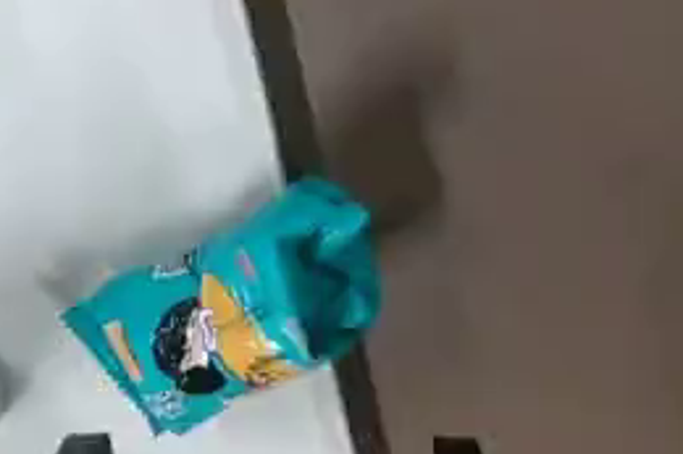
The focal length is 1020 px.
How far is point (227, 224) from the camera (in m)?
0.34
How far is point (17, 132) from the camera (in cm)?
33.8
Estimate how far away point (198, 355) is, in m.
0.30
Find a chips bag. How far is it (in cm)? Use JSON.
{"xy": [221, 318], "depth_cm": 29.1}
